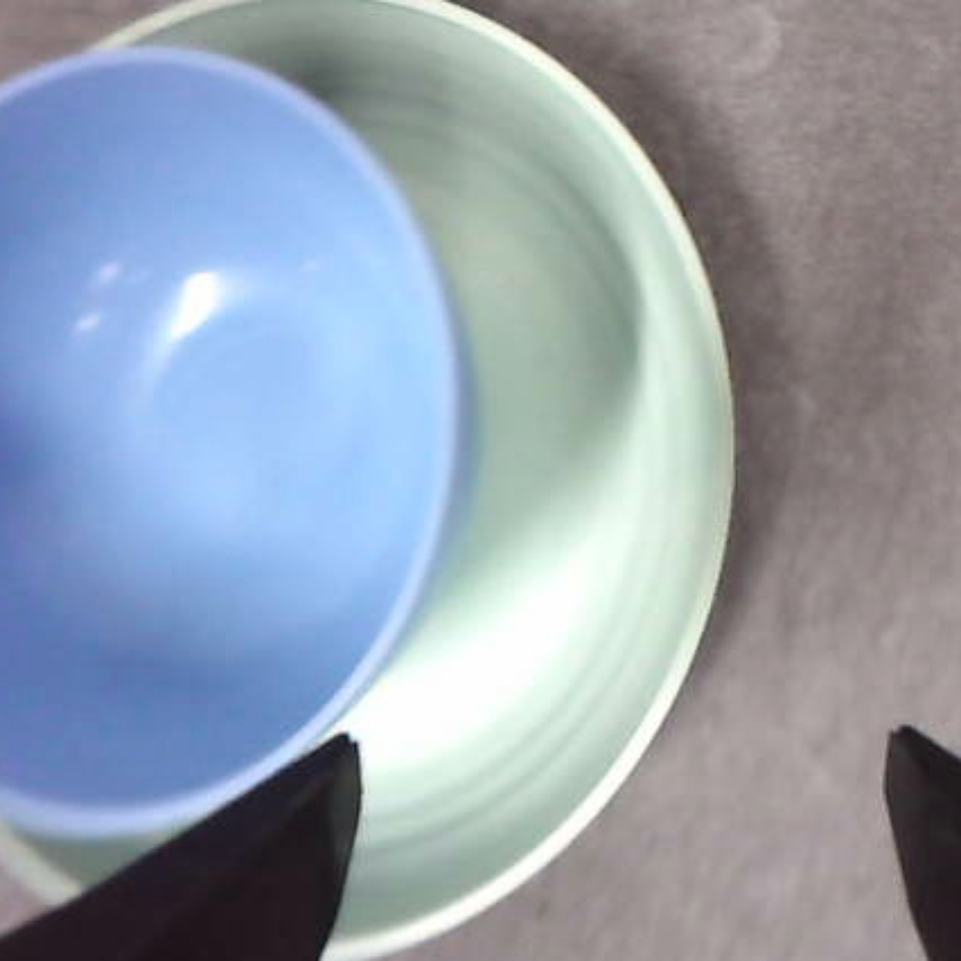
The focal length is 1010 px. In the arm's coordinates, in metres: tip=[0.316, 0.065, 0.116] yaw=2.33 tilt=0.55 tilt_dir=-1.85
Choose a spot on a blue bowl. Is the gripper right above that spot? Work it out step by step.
Blue bowl: at (177, 377)
Going straight down, the gripper lands at: (755, 706)
Gap right in the picture ≈ -0.136 m
Gap up in the picture ≈ 0.074 m
Picture right, in the arm's axes = (cos(yaw), sin(yaw)) = (cos(2.33), sin(2.33)) = (-0.688, 0.725)
Picture up, in the arm's axes = (-sin(yaw), cos(yaw)) = (-0.725, -0.688)
Move = gap right · picture right + gap up · picture up = -0.136 · (-0.688, 0.725) + 0.074 · (-0.725, -0.688) = (0.040, -0.150) m
Goal = tip + move = (0.316, 0.065) + (0.040, -0.150) = (0.356, -0.085) m
Length of the move = √(0.040² + (-0.150)²) = 0.155 m
Lined up (within 0.02 m)? 0.155 ≥ 0.02, so no
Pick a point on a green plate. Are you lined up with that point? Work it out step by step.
Green plate: at (531, 682)
Going straight down, the gripper lands at: (755, 706)
Gap right in the picture ≈ -0.049 m
Gap up in the picture ≈ 0.004 m
Picture right, in the arm's axes = (cos(yaw), sin(yaw)) = (cos(2.33), sin(2.33)) = (-0.688, 0.725)
Picture up, in the arm's axes = (-sin(yaw), cos(yaw)) = (-0.725, -0.688)
Move = gap right · picture right + gap up · picture up = -0.049 · (-0.688, 0.725) + 0.004 · (-0.725, -0.688) = (0.031, -0.038) m
Goal = tip + move = (0.316, 0.065) + (0.031, -0.038) = (0.347, 0.027) m
Length of the move = √(0.031² + (-0.038)²) = 0.049 m
Lined up (within 0.02 m)? 0.049 ≥ 0.02, so no
